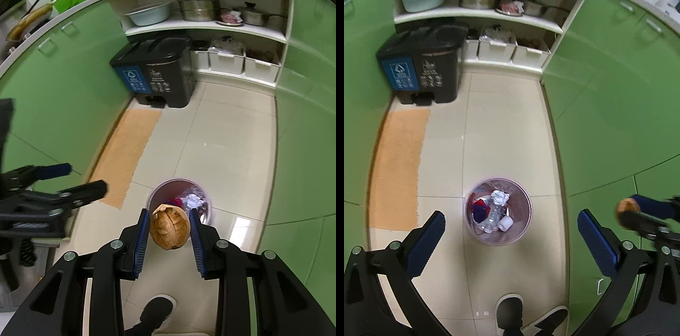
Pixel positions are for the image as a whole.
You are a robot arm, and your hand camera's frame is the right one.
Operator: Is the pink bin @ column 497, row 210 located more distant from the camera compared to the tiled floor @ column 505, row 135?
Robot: No.
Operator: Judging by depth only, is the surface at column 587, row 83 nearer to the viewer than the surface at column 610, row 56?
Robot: No.
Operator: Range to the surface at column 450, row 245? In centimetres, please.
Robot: 55.7 centimetres.
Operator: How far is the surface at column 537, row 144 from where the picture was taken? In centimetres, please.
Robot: 80.0 centimetres.
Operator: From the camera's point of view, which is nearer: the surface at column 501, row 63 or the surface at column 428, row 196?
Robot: The surface at column 428, row 196.
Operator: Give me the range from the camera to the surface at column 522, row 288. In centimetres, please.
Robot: 56.0 centimetres.
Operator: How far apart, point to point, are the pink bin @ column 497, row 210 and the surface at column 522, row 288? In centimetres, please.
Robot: 39.1 centimetres.
